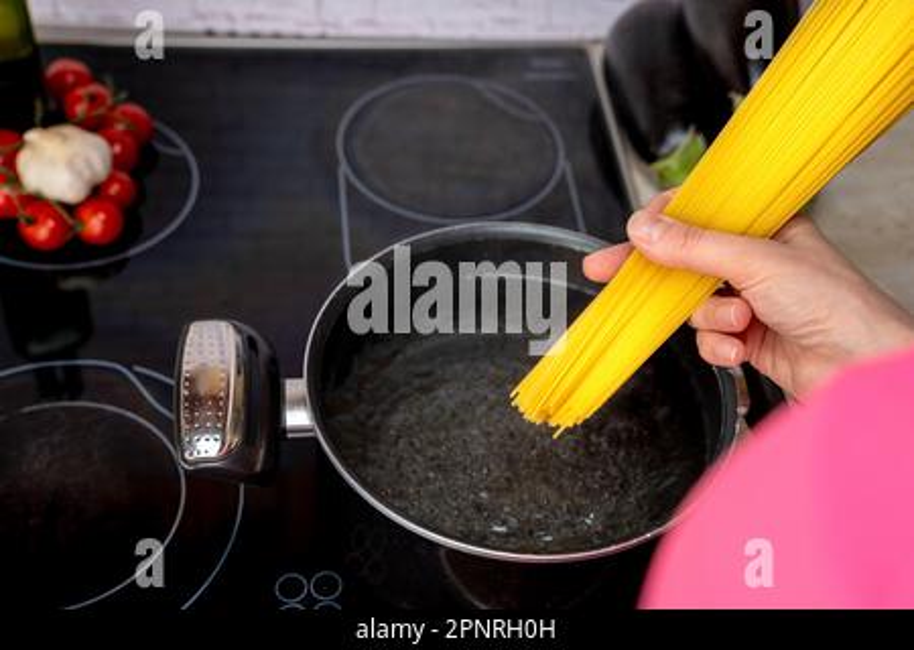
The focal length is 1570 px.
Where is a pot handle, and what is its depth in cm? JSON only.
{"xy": [232, 403], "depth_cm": 76.7}
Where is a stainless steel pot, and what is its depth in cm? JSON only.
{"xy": [293, 407], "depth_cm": 78.7}
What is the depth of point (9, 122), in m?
0.974
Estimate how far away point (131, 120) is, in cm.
98.0
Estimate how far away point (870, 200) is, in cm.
98.0
